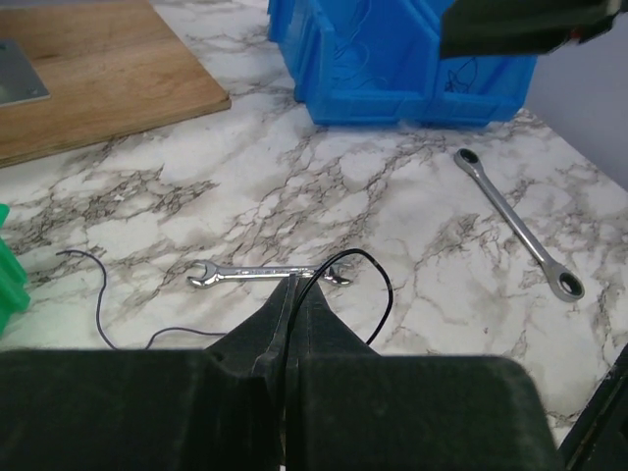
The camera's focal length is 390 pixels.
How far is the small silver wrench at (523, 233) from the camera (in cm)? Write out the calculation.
True size: about 22.5 cm
Edge pixels: (457, 153), (577, 299)
Size in pixels = sqrt((577 - 457)^2 + (299 - 153)^2) = 189 px
Distance = focal length * true size / size in pixels = 390 * 22.5 / 189 = 46.4 cm
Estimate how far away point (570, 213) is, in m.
0.517
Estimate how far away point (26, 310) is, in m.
0.277
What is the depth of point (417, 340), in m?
0.348
